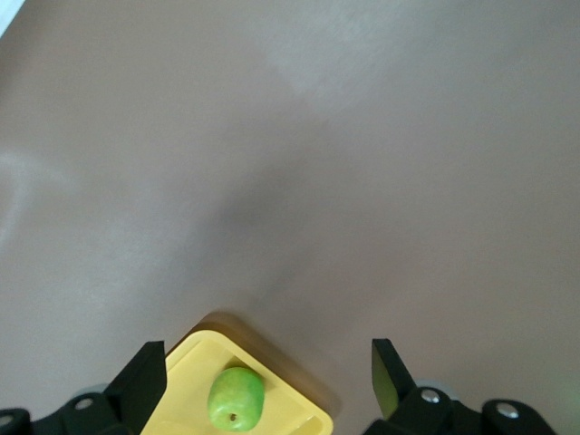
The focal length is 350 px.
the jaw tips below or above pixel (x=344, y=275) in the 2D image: below
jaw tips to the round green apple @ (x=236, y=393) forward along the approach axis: 27.3 cm
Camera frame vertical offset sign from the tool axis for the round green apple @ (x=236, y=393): down
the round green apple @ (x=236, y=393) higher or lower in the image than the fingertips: lower
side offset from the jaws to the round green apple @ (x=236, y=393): left by 5.9 cm
